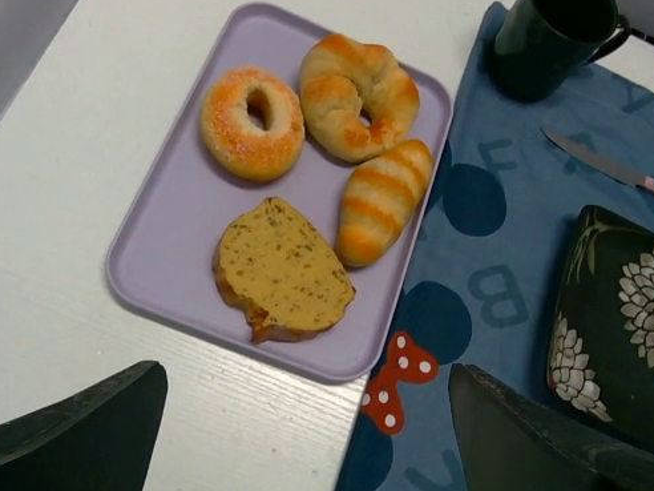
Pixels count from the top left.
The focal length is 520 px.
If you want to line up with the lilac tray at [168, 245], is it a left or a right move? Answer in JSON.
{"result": "left"}

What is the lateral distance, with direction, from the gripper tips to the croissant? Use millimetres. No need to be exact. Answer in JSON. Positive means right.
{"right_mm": 51}

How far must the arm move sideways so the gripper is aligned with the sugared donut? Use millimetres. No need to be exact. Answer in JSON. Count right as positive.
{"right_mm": -56}

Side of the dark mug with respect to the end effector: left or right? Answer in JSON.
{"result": "right"}

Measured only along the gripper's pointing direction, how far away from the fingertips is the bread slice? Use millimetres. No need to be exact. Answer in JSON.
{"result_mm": 198}

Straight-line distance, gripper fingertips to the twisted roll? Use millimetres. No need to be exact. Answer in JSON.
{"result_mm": 360}

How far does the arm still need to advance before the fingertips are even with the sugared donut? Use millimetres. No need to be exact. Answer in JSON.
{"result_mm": 323}

